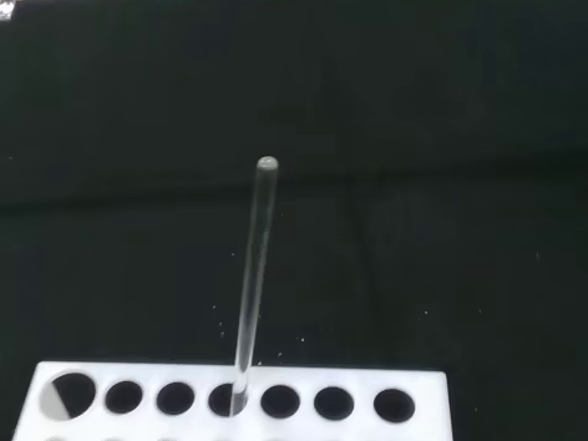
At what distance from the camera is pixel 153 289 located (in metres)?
0.573

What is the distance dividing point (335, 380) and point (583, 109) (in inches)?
16.53

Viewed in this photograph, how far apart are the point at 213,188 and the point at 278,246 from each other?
8.7 cm

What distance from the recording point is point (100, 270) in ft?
1.923

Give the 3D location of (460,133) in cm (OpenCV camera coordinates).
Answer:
(14.7, -7.7, 68.5)

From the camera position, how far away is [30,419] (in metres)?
0.402

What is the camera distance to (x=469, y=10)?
2.685ft

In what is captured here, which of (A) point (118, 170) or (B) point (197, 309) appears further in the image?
(A) point (118, 170)

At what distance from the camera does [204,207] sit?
0.631m

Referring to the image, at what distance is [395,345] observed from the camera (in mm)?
535

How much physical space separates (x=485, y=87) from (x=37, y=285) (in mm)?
441

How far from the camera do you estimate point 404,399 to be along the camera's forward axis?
41.0cm

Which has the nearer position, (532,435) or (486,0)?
(532,435)

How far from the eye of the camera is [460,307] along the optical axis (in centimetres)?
55.6

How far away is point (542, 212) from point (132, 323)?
13.09 inches

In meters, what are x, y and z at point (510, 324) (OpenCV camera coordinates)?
(0.152, 0.073, 0.545)

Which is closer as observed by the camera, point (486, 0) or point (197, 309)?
point (197, 309)

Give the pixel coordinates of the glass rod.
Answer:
(251, 273)
